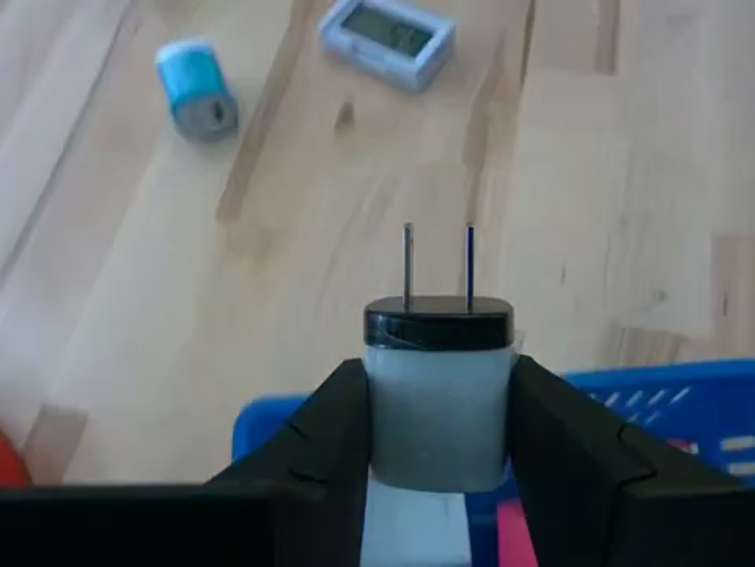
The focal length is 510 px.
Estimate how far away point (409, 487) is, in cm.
9.1
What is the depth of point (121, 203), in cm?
24.0
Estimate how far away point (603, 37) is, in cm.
25.2
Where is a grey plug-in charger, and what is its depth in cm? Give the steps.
Position in the image: (438, 336)
Opposite edges: (365, 357), (511, 357)
Span in pixels = 511 - 365 = 146 px
Actual span ~ 2.6 cm
Distance = focal length * actual span / span in pixels = 510 * 2.6 / 146 = 9.1 cm
